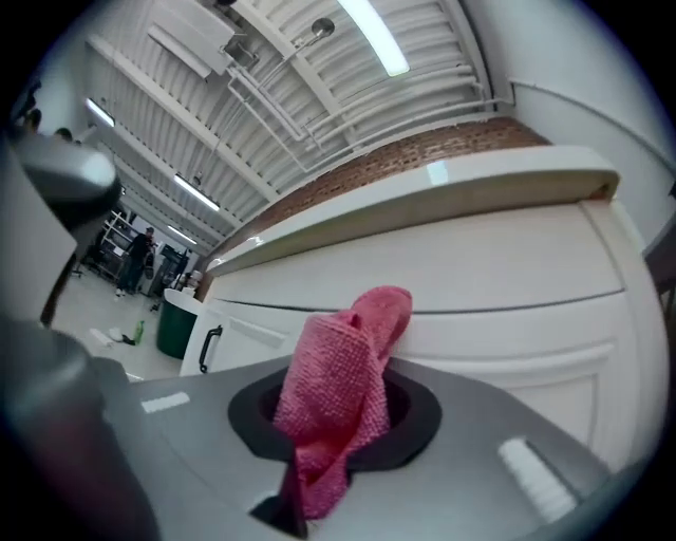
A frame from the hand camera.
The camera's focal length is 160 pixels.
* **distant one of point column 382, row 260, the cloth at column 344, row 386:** point column 382, row 260
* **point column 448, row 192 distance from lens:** 0.119 m
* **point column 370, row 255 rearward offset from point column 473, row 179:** 0.076 m
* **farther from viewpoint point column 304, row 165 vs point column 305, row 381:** point column 304, row 165
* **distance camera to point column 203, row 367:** 0.262 m
